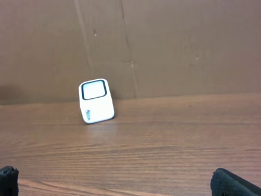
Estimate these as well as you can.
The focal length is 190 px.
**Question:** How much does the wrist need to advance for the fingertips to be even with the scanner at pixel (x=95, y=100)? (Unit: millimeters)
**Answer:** 422 mm

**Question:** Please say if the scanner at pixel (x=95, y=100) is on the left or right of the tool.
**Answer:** left

